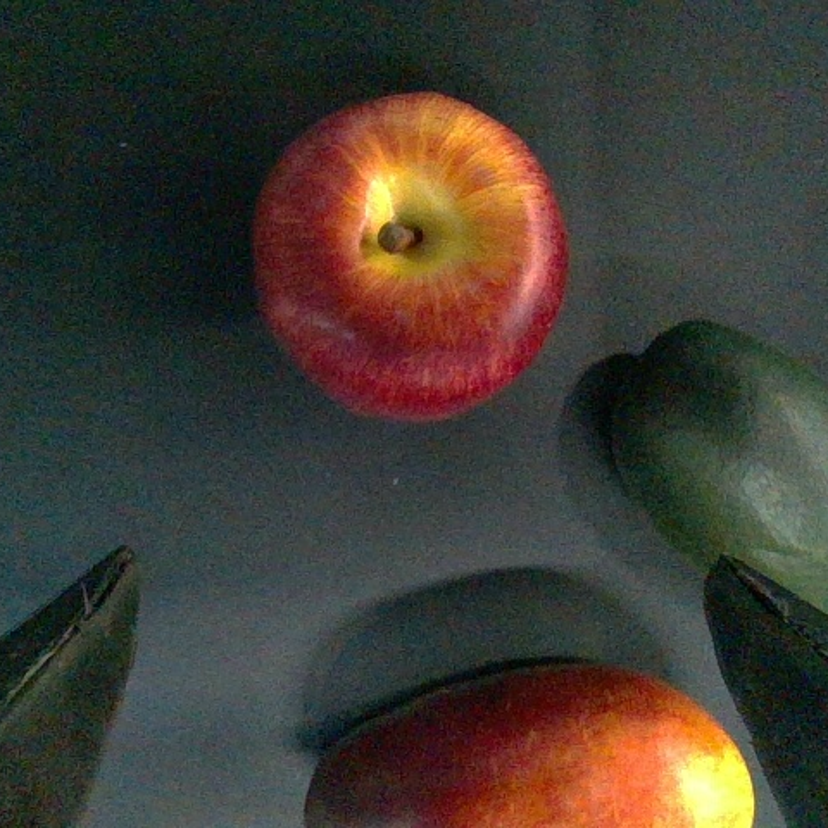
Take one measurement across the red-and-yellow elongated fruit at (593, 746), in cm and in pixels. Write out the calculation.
Actual size ≈ 10.8 cm
Edges: (338, 746), (733, 746)
Size in pixels = 733 − 338 = 395 px
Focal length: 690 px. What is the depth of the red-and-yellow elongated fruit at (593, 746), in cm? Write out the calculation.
Distance = focal length × actual size ÷ size in pixels = 690 × 10.8 ÷ 395 = 18.9 cm
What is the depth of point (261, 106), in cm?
21.5
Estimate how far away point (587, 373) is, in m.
0.215
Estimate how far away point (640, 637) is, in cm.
21.4
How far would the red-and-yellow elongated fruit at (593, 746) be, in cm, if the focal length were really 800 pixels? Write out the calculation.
Distance = focal length × actual size ÷ size in pixels = 800 × 10.8 ÷ 395 = 21.9 cm
